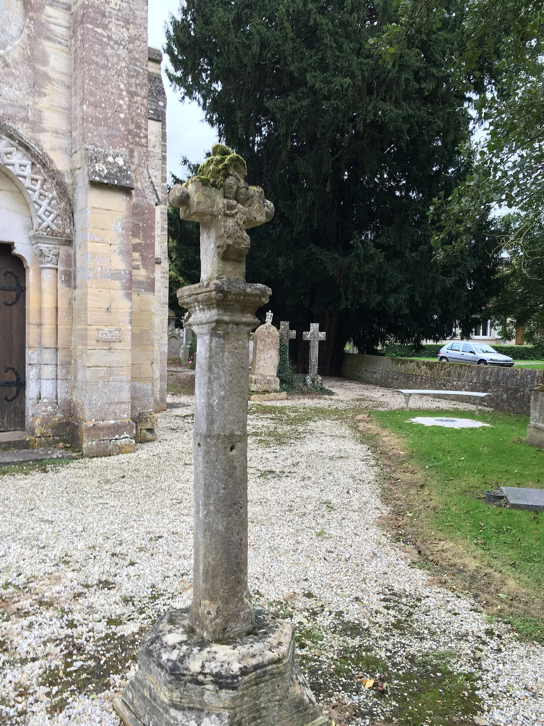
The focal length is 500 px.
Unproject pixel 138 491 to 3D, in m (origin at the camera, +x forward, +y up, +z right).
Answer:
(6.02, -1.54, -1.60)

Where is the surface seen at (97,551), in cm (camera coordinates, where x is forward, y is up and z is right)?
(432, -162, -150)

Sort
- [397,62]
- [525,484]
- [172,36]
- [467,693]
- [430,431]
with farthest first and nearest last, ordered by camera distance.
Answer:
[172,36]
[397,62]
[430,431]
[525,484]
[467,693]

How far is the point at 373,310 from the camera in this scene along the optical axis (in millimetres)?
20922

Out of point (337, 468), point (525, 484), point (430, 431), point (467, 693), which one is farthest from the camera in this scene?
point (430, 431)

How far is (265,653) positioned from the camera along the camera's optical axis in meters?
2.31

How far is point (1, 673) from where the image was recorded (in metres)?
2.74

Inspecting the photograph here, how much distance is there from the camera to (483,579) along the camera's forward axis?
3904mm

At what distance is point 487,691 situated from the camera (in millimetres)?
2689

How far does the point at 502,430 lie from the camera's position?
9.34 meters

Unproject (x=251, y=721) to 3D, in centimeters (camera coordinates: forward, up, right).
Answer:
(221, -157, -9)

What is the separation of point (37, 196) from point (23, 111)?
4.11ft

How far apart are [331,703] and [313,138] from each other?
58.7 ft

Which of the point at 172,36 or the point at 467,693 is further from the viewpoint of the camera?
the point at 172,36

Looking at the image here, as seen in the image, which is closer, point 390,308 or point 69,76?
point 69,76

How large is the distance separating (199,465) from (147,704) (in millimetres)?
1105

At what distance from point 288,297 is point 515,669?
57.3ft

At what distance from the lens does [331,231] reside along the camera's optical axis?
18922 millimetres

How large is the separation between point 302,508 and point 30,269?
5.59 meters

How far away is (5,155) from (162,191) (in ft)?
15.8

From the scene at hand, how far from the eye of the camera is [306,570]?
4.04 meters

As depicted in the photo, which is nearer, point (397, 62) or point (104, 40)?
point (104, 40)

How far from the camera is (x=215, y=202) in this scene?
2.54m
